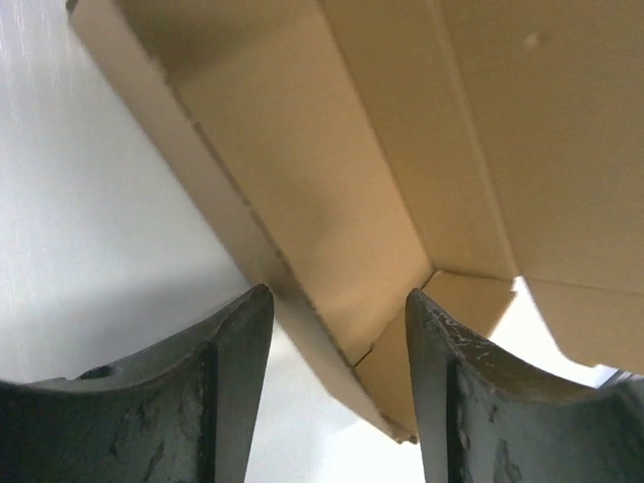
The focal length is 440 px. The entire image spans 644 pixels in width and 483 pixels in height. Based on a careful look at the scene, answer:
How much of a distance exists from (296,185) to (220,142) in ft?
0.12

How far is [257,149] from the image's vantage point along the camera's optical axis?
0.547 ft

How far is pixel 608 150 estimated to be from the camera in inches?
4.95

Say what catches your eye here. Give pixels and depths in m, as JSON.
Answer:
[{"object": "paper box", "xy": [492, 141], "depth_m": 0.155}]

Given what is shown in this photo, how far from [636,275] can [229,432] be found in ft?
0.47

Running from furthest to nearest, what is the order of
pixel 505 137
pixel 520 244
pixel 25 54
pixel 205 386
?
pixel 520 244 → pixel 505 137 → pixel 25 54 → pixel 205 386

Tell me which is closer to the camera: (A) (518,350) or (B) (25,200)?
(B) (25,200)

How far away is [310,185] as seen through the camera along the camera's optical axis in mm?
183

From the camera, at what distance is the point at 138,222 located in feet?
0.47

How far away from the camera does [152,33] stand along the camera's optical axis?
140 mm

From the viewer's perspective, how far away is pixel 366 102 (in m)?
0.19

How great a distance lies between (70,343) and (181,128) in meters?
0.07

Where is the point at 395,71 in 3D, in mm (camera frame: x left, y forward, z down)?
(-29, 168, -66)

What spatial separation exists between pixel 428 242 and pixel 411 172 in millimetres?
42

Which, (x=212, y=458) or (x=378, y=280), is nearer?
(x=212, y=458)

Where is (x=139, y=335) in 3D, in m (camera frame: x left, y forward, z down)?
(0.060, 0.149, 0.031)

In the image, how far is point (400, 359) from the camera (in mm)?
200

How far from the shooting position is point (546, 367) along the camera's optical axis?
0.36 metres
